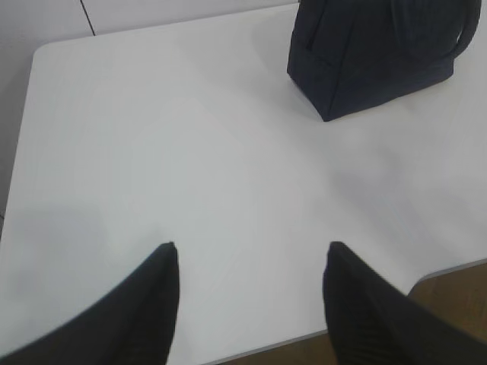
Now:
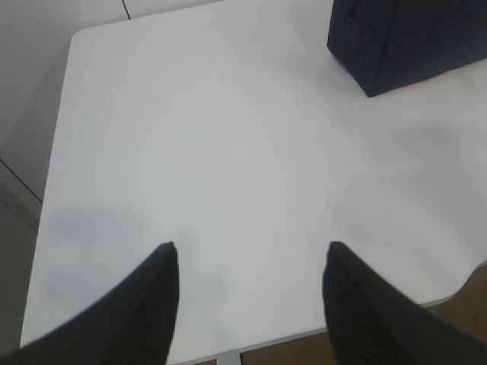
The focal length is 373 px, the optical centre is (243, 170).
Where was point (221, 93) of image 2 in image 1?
[187, 114]
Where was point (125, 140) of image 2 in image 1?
[91, 161]
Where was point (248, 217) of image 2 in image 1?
[212, 238]
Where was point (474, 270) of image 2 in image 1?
[414, 285]
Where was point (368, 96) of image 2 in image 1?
[324, 120]
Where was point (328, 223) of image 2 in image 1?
[287, 244]
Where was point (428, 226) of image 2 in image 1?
[375, 245]
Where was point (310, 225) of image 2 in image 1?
[271, 245]
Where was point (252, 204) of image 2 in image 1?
[216, 225]
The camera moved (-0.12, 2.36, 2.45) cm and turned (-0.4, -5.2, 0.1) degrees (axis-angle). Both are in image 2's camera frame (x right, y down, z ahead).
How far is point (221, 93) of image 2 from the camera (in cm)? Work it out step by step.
Match in image 1: (187, 114)
Lens distortion: small
With the camera's turn undone = (187, 114) rotated by (0.4, 5.2, -0.1) degrees = (221, 112)
Parallax in y = 112 − 93 = 19 px
Pixels from centre = 112 − 170 = -58 px
Depth = (focal length × move down − pixels from centre × move ahead) / parallax = (373 × 2.36 − (-58) × 2.45) / 19 = (880.28 − (-142.1)) / 19 = 1022.38 / 19 = 53.8 cm
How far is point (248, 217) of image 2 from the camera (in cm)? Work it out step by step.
Match in image 1: (212, 238)
Lens distortion: small
With the camera's turn undone = (212, 238) rotated by (0.4, 5.2, -0.1) degrees = (246, 235)
Parallax in y = 235 − 217 = 18 px
Pixels from centre = 235 − 170 = 65 px
Depth = (focal length × move down − pixels from centre × move ahead) / parallax = (373 × 2.36 − 65 × 2.45) / 18 = (880.28 − 159.25) / 18 = 721.03 / 18 = 40.1 cm
